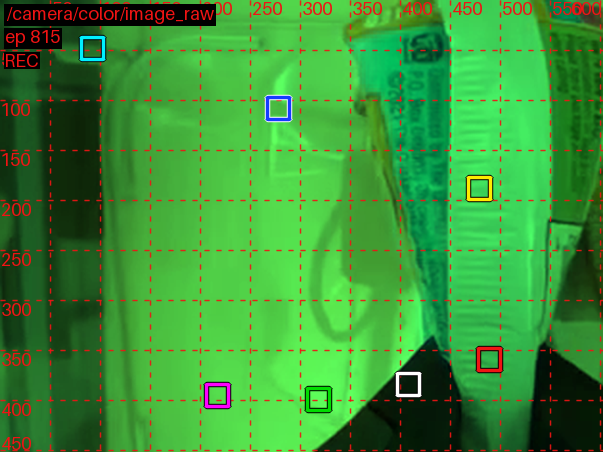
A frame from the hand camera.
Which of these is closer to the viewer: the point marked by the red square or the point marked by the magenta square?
The point marked by the red square.
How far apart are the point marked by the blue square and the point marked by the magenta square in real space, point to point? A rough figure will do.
Looks like 79 millimetres.
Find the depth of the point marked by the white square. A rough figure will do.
It's about 80 millimetres away.
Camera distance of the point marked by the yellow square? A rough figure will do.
Maybe 77 millimetres.
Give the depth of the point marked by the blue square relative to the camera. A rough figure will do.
Approximately 149 millimetres.
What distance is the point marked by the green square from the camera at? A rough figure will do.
163 millimetres from the camera.
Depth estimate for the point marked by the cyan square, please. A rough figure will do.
Roughly 160 millimetres.
